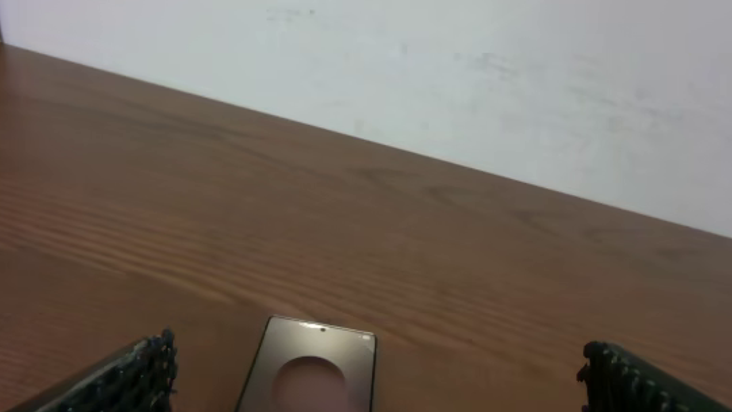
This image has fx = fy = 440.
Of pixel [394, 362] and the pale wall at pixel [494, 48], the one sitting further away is the pale wall at pixel [494, 48].
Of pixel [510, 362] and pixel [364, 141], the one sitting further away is pixel [364, 141].
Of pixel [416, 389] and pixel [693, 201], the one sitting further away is pixel [693, 201].
